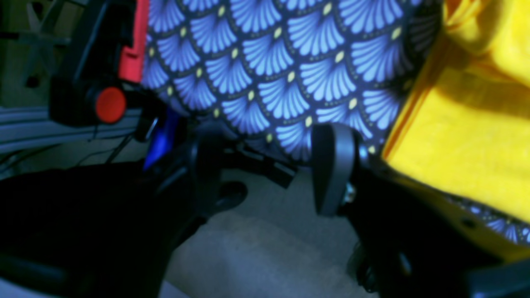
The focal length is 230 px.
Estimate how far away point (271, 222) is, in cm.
104.1
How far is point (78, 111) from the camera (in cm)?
12.2
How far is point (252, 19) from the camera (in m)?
0.133
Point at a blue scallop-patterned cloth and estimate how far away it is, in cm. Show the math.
Pixel: (266, 66)
Edges: (143, 82), (413, 82)
Apparent size = 413 − 143 = 270 px
True size ≈ 16.9 cm
Distance from the camera = focal length × true size / apparent size = 230 × 16.9 / 270 = 14.4 cm
